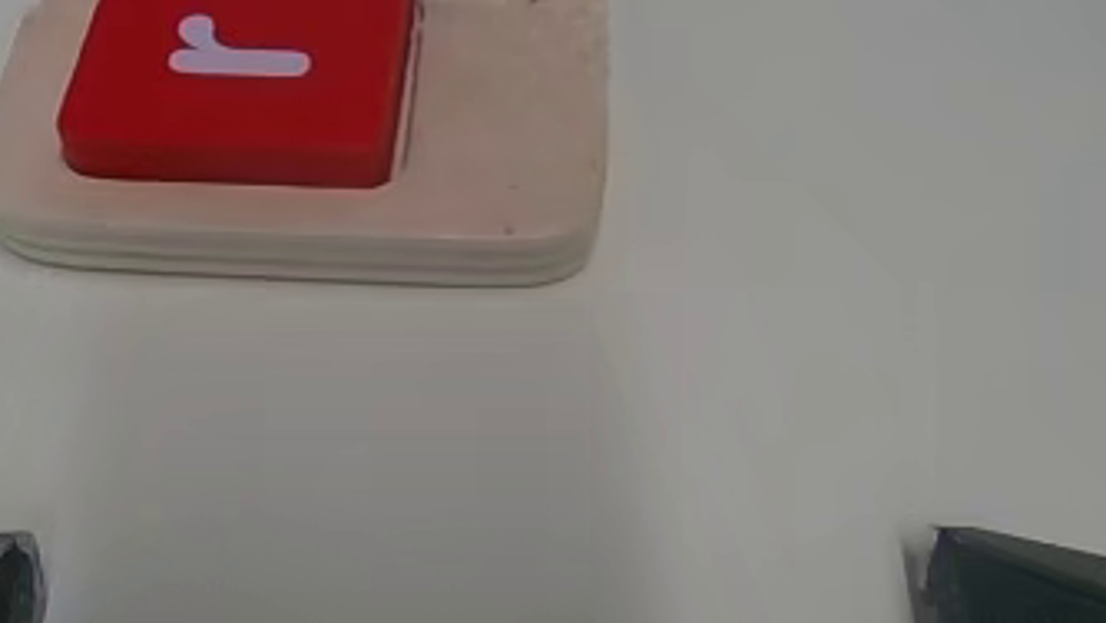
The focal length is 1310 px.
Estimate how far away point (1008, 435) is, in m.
0.112
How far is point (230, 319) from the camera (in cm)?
12.1
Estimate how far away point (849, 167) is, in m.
0.127
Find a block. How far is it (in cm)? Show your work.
Position in the image: (240, 61)
Opposite edges: (80, 52), (404, 65)
Span in the image = √((404 - 80)² + (65 - 52)²) = 324 px
Actual span ≈ 3.1 cm
Distance from the camera = focal length × actual span / span in the image = 1310 × 3.1 / 324 = 12.5 cm
